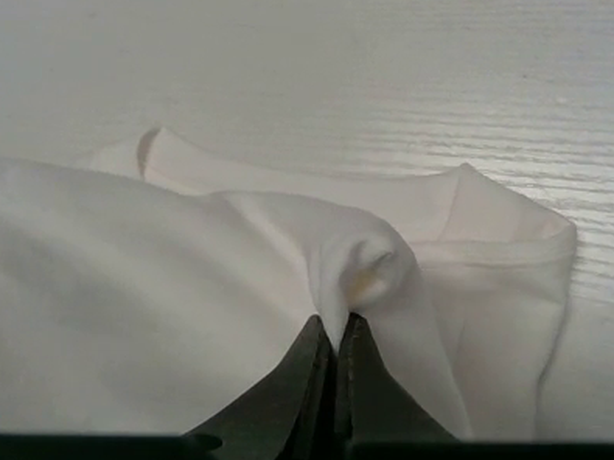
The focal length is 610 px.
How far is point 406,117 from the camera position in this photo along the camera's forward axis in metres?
0.249

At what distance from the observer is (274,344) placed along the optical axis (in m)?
0.207

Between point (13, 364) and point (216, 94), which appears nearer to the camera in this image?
point (13, 364)

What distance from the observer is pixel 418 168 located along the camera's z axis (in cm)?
24.4

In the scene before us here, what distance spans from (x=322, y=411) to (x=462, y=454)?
0.189 ft

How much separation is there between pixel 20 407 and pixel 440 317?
0.173 m

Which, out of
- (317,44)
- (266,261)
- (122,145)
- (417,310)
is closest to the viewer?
(417,310)

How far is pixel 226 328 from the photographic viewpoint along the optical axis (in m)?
0.213

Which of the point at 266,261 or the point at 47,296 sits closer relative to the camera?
the point at 266,261

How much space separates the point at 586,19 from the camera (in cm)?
22.4

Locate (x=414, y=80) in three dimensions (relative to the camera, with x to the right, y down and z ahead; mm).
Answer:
(44, -61, 249)

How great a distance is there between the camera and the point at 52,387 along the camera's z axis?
9.75 inches

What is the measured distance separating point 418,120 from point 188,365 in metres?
0.130

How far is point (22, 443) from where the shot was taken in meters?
0.035

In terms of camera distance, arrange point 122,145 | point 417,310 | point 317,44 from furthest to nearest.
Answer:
point 122,145 > point 317,44 > point 417,310

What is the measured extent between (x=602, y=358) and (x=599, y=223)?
49 mm

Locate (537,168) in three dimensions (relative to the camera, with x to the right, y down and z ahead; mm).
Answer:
(87, -23, 225)

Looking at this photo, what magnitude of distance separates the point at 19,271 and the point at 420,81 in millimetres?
171

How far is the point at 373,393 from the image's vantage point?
93 mm

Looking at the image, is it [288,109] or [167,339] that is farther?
[288,109]

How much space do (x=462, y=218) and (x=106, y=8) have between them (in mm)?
209

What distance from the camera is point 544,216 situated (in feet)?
0.724

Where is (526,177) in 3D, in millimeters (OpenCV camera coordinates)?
(84, -20, 227)
